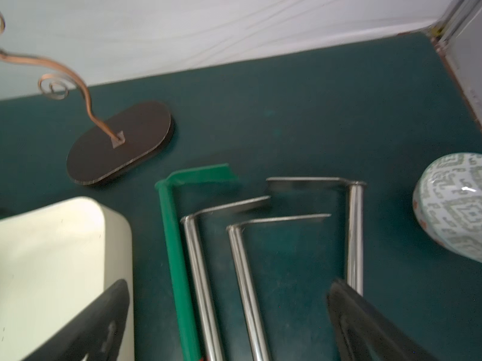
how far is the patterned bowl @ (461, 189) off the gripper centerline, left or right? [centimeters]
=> 27.0 right
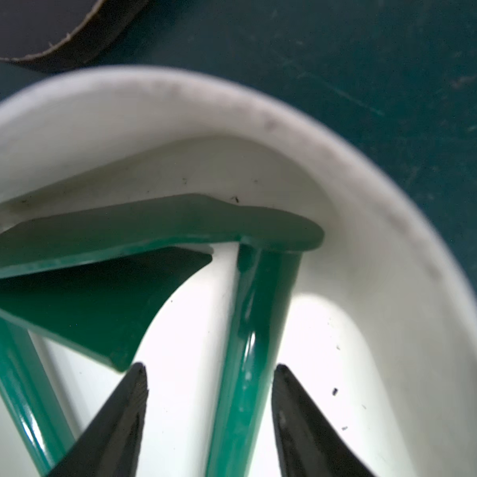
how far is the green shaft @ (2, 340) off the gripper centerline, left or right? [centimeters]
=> 10.9 left
